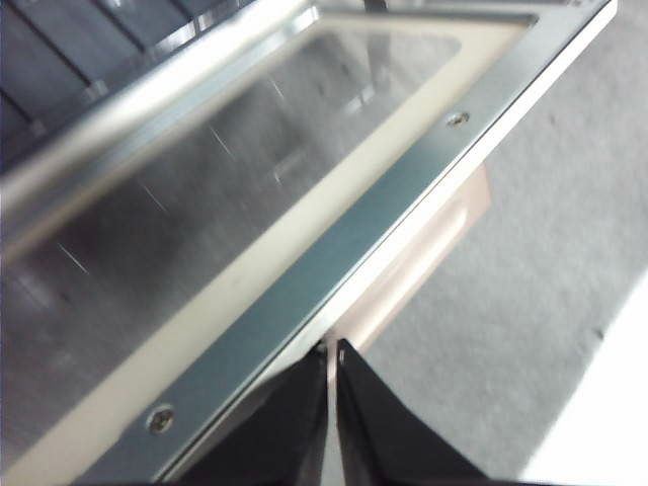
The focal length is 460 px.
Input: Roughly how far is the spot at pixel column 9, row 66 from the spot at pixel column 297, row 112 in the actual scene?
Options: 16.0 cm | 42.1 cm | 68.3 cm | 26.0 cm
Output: 16.0 cm
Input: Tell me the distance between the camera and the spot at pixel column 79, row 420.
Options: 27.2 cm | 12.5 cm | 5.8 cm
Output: 12.5 cm
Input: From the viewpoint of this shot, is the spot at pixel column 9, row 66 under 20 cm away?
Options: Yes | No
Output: No
